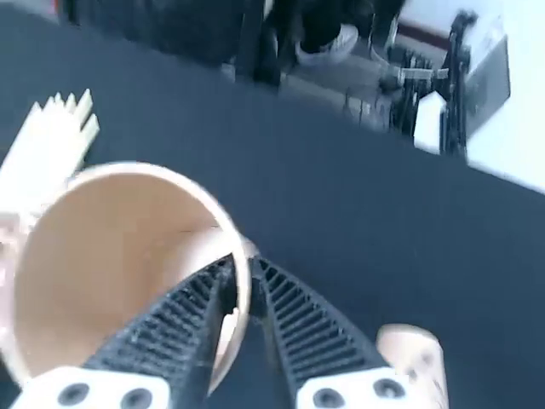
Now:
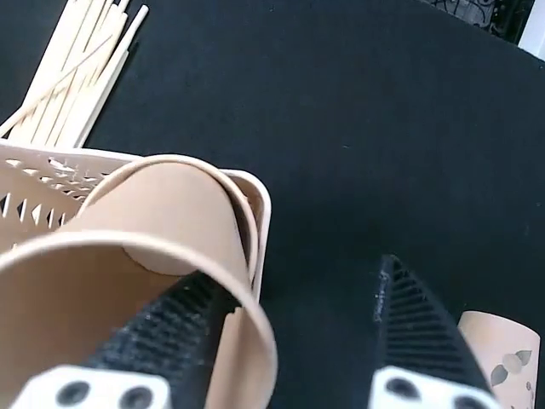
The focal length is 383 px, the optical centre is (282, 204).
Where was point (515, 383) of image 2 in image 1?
[425, 382]
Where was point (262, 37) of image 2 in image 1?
[195, 140]
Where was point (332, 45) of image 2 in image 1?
[251, 142]
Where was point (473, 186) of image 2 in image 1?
[375, 238]
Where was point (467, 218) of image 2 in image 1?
[374, 263]
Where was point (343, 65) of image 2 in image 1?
[261, 156]
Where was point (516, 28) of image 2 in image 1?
[411, 130]
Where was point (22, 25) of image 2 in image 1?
out of view
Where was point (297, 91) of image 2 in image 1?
[226, 177]
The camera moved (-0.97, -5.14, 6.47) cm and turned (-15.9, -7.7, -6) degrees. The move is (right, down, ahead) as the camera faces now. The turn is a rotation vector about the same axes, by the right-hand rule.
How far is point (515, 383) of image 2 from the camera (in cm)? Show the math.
Match in image 1: (425, 382)
Lens distortion: small
With the camera's turn undone = (425, 382) rotated by (15.9, 7.7, 6) degrees = (457, 287)
Disparity in y = 287 − 383 = -96 px
Pixels from centre = 287 − 204 = 83 px
Depth = (focal length × move down − pixels from centre × move ahead) ÷ disparity = (383 × (-5.14) − 83 × 6.47) ÷ (-96) = (-1968.62 − 537.01) ÷ (-96) = -2505.63 ÷ (-96) = 26.1 cm
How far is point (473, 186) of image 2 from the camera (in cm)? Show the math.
Match in image 1: (375, 238)
Lens distortion: small
With the camera's turn undone = (375, 238) rotated by (15.9, 7.7, 6) degrees = (435, 143)
Disparity in y = 143 − 186 = -43 px
Pixels from centre = 143 − 204 = -61 px
Depth = (focal length × move down − pixels from centre × move ahead) ÷ disparity = (383 × (-5.14) − (-61) × 6.47) ÷ (-43) = (-1968.62 − (-394.67)) ÷ (-43) = -1573.95 ÷ (-43) = 36.6 cm
